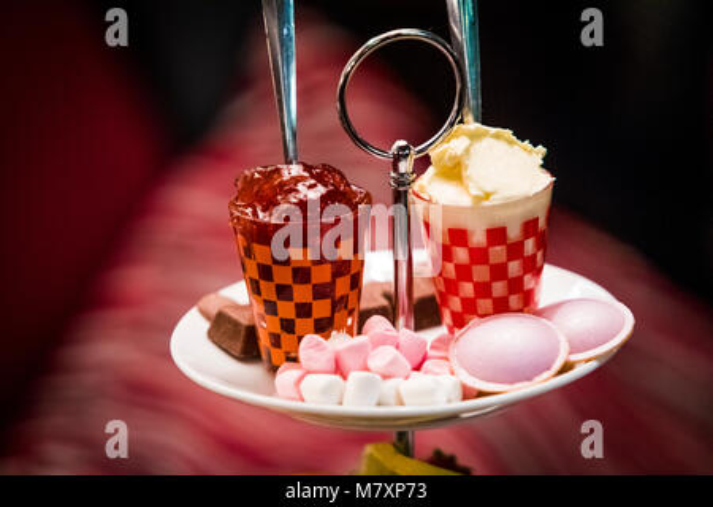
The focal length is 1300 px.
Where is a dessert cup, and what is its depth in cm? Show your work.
Location: (301, 279)
Edges: (273, 368), (320, 217)
Size in pixels = √((320 - 273)² + (368 - 217)²) = 158 px
True size ≈ 5.6 cm
Depth = focal length × true size / size in pixels = 1300 × 5.6 / 158 = 46.1 cm
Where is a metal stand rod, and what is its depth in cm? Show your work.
Location: (403, 255)
Edges: (400, 141), (406, 455)
Size in pixels = √((406 - 400)² + (455 - 141)²) = 314 px
True size ≈ 11.0 cm
Depth = focal length × true size / size in pixels = 1300 × 11.0 / 314 = 45.5 cm
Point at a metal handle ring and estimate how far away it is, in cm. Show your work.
Location: (376, 46)
Edges: (346, 130), (449, 46)
Size in pixels = √((449 - 346)² + (130 - 46)²) = 133 px
True size ≈ 4.5 cm
Depth = focal length × true size / size in pixels = 1300 × 4.5 / 133 = 44.0 cm
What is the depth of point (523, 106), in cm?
58.4
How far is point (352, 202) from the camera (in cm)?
46.0
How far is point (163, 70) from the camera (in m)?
0.584
